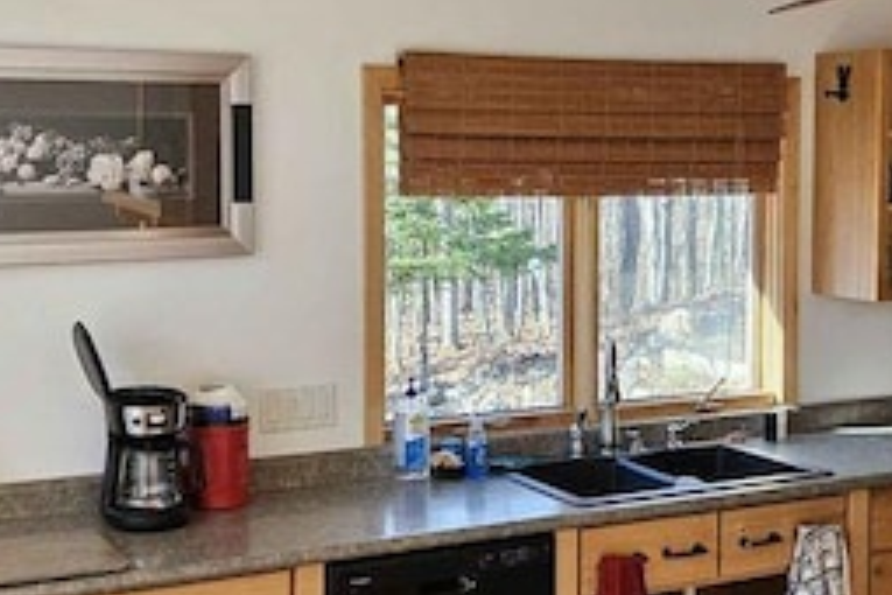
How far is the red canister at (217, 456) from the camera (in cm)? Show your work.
Endpoints: (219, 386), (224, 511)
Real size ≈ 28.4 cm
Apparent size = sqrt((224 - 219)^2 + (511 - 386)^2) = 125 px
Focal length ≈ 1550 px
Depth = focal length * real size / apparent size = 1550 * 28.4 / 125 = 352.2 cm
